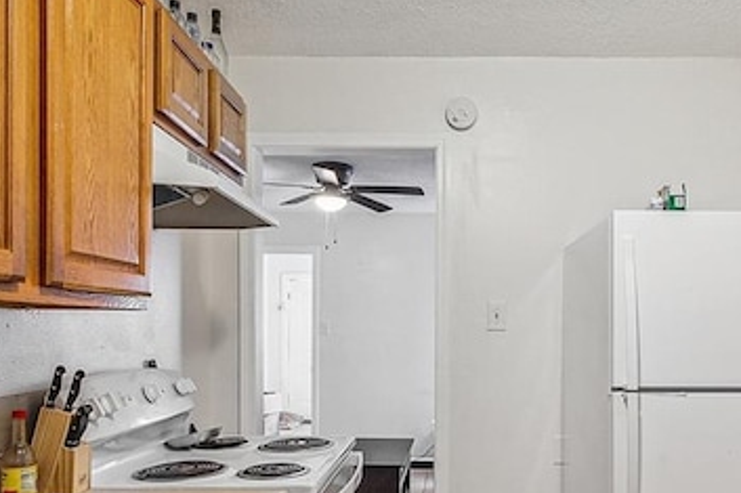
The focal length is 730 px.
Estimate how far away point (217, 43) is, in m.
2.70
